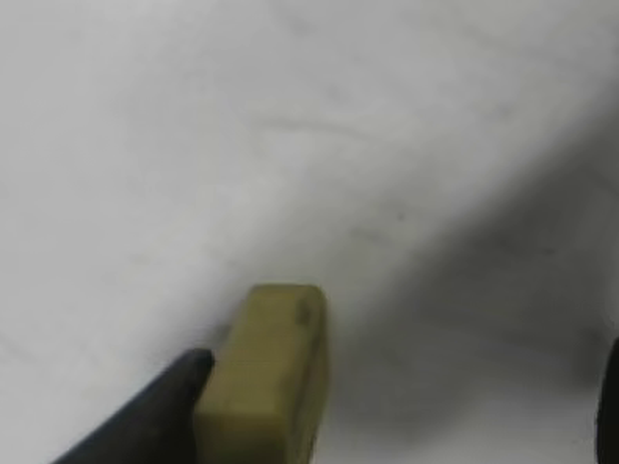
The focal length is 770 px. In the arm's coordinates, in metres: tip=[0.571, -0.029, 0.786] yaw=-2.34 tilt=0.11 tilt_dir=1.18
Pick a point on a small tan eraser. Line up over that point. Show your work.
Small tan eraser: pixel (265, 403)
Going straight down, the gripper lands at: (421, 364)
Error right in the image: about -0.018 m
Error up in the image: about 0.014 m (measured in the arm's xy plane; from this camera angle, the point appears below the landing spot)
Image right, in the arm's axes = (cos(yaw), sin(yaw)) = (cos(-2.34), sin(-2.34)) = (-0.696, -0.718)
Image up, in the arm's axes = (-sin(yaw), cos(yaw)) = (0.718, -0.696)
Move = error right * image right + error up * image up = -0.018 * (-0.696, -0.718) + 0.014 * (0.718, -0.696) = (0.023, 0.003) m
New position = tip + move = (0.571, -0.029) + (0.023, 0.003) = (0.594, -0.026) m
Distance to move = sqrt(0.023^2 + 0.003^2) = 0.023 m
Lined up already (within 0.02 m)? 0.023 >= 0.02, so no
